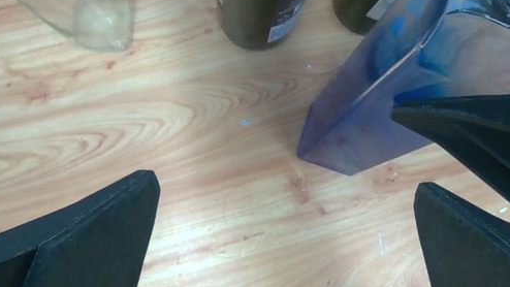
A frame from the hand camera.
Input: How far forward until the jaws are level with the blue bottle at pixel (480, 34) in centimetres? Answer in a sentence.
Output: Only counting the approach direction, the blue bottle at pixel (480, 34) is forward of the fingertip plane by 5.0 cm.
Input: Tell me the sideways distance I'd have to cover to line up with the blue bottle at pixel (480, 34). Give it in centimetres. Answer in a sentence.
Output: The sideways correction needed to align the end effector with the blue bottle at pixel (480, 34) is 7.0 cm to the right.
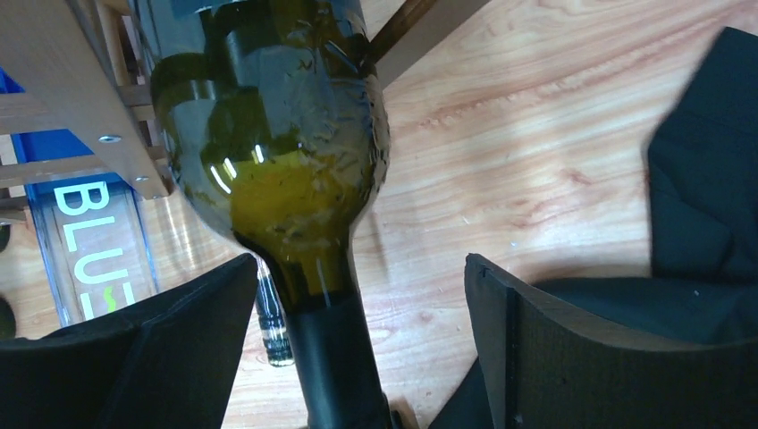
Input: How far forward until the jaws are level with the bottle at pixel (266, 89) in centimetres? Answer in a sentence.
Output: Only counting the approach direction, the bottle at pixel (266, 89) is forward of the fingertip plane by 0.9 cm.
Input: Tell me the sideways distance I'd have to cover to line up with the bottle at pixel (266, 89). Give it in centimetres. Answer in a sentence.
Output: The sideways correction needed to align the end effector with the bottle at pixel (266, 89) is 2.3 cm to the left.
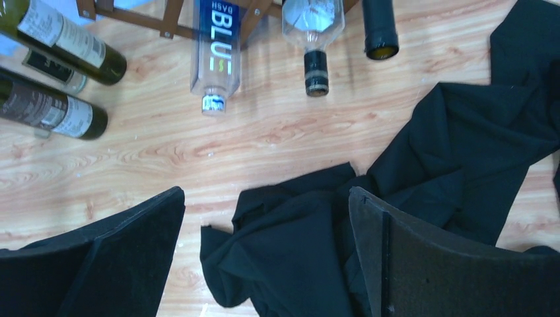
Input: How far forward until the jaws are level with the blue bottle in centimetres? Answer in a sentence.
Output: Only counting the approach direction, the blue bottle is forward of the fingertip plane by 28.4 cm.
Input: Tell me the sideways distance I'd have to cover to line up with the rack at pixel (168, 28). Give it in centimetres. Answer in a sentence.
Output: The sideways correction needed to align the end effector with the rack is 16.0 cm to the left.
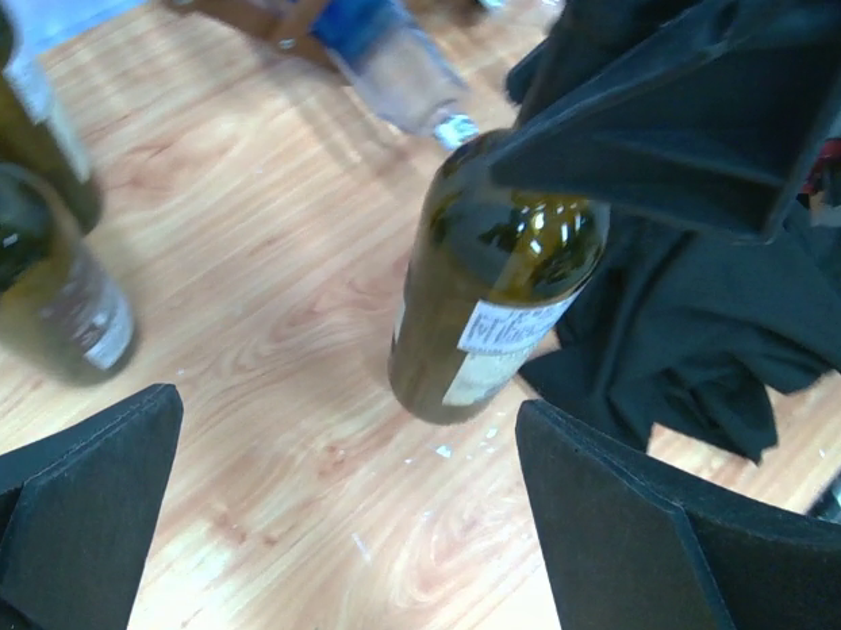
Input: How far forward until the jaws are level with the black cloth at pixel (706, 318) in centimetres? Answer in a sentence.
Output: Only counting the approach direction, the black cloth at pixel (706, 318) is forward of the fingertip plane by 20.2 cm.
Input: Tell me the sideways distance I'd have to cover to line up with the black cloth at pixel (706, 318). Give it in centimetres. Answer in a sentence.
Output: The sideways correction needed to align the end effector with the black cloth at pixel (706, 318) is 25.9 cm to the right.
